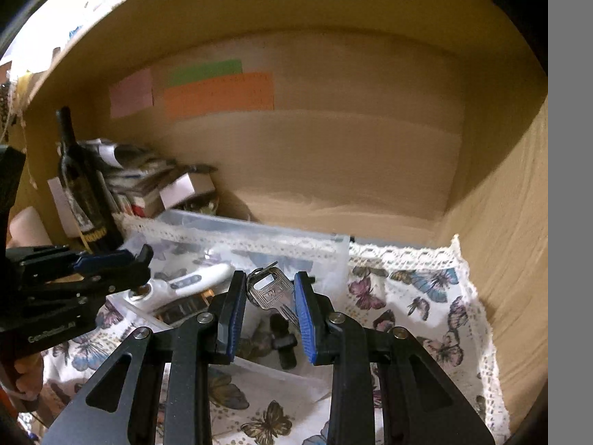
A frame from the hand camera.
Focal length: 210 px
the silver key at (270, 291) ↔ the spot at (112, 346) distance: 8.8 inches.
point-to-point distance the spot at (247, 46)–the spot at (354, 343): 14.2 inches.
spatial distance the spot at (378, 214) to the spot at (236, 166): 10.2 inches.
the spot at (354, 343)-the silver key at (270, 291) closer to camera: The spot at (354, 343).
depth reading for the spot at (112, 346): 6.8 inches.
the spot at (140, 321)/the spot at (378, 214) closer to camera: The spot at (140, 321).
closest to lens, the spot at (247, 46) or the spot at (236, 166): The spot at (247, 46).
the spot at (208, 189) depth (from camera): 14.1 inches.
